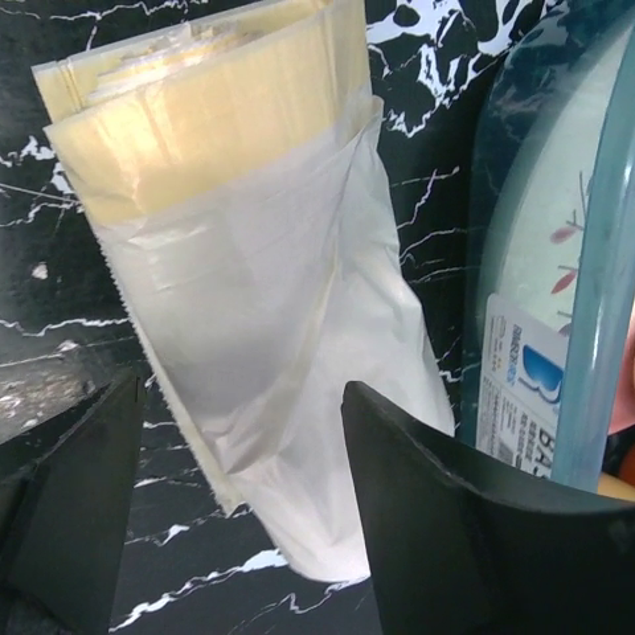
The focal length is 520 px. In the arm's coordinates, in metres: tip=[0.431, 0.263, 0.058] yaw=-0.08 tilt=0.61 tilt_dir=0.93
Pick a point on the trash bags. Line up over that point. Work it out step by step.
Trash bags: at (238, 199)
Where the gripper would land: (237, 390)
Error right in the picture ≈ 0.000 m
Error up in the picture ≈ 0.055 m
Picture right, in the arm's axes = (cos(yaw), sin(yaw)) = (cos(-0.08), sin(-0.08)) = (0.997, -0.080)
Picture up, in the arm's axes = (-sin(yaw), cos(yaw)) = (0.080, 0.997)
Move = error right * picture right + error up * picture up = 0.000 * (0.997, -0.080) + 0.055 * (0.080, 0.997) = (0.004, 0.055) m
Target = tip + move = (0.431, 0.263) + (0.004, 0.055) = (0.435, 0.318) m
Length of the move = sqrt(0.004^2 + 0.055^2) = 0.055 m
Lined up to begin with (within 0.02 m)? 0.055 >= 0.02, so no
